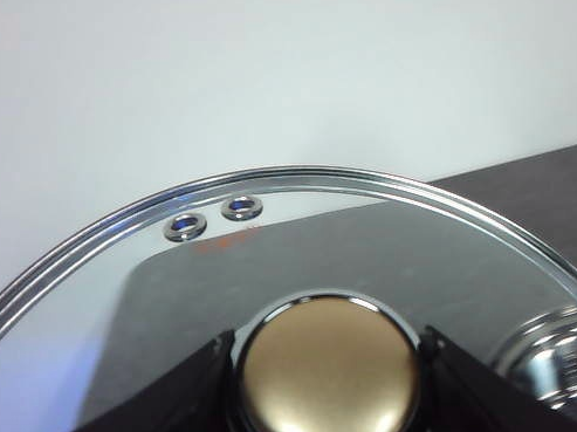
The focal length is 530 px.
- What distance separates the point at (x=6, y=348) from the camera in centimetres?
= 18.8
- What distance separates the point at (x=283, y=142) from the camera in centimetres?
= 81.0
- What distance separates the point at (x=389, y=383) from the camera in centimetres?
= 10.6
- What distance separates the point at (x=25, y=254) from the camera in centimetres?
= 90.0
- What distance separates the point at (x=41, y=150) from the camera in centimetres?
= 80.5
